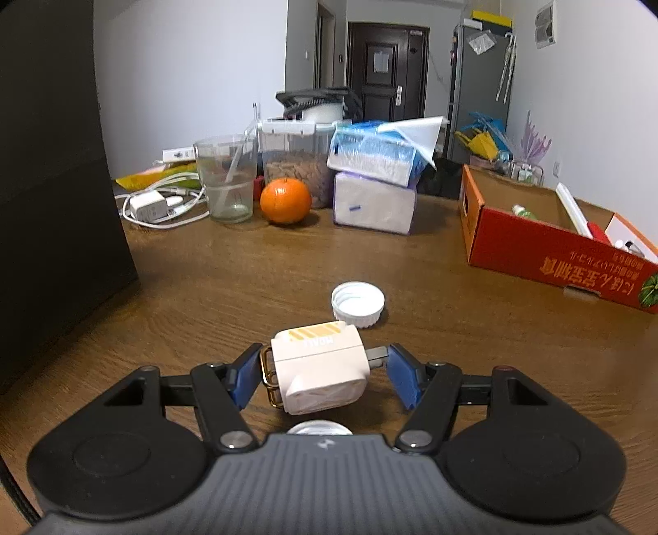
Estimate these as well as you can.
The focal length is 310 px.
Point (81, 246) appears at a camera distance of 20 cm.
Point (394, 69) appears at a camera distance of 366 cm.
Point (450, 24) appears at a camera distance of 302 cm.
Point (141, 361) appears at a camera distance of 19 cm.
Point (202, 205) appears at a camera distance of 45 cm.
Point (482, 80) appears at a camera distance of 214 cm.
